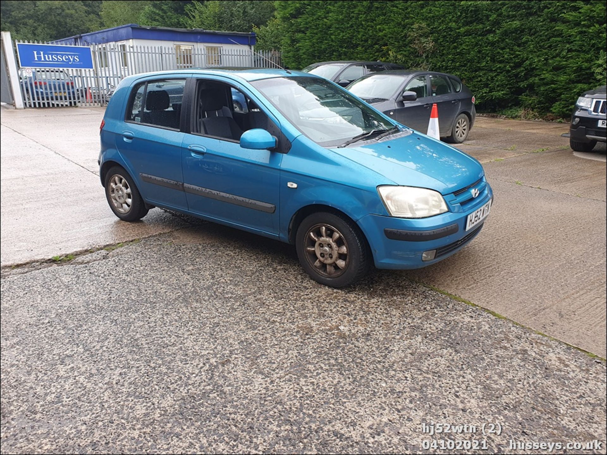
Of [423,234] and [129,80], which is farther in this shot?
[129,80]

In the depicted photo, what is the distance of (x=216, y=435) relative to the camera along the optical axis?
224cm

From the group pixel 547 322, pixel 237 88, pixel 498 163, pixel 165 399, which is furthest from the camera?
pixel 498 163

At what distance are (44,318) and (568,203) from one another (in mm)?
3783

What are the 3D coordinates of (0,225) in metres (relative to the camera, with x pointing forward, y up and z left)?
(1.61, 0.01, 0.97)

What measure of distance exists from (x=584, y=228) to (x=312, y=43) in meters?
17.2

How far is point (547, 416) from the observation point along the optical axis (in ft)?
7.75

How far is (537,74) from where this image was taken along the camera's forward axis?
1244 cm

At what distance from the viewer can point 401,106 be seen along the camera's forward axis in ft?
28.8

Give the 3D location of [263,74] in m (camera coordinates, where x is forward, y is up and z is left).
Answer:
(4.46, 1.35, 0.35)

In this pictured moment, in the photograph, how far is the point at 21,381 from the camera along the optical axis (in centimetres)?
224

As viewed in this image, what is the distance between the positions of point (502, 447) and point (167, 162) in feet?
11.5

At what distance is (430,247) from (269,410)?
1.61 meters

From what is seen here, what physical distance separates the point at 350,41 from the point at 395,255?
49.6ft

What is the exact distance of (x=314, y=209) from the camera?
376cm

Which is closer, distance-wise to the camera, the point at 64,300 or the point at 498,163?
the point at 64,300

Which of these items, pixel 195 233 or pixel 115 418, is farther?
pixel 195 233

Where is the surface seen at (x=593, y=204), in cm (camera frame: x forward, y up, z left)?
(170, 8, -98)

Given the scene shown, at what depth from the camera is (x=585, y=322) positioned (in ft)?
9.78

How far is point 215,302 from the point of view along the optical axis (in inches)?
139

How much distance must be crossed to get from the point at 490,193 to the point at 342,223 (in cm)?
134

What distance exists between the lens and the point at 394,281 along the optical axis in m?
3.91

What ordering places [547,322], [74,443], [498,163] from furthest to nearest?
[498,163]
[547,322]
[74,443]
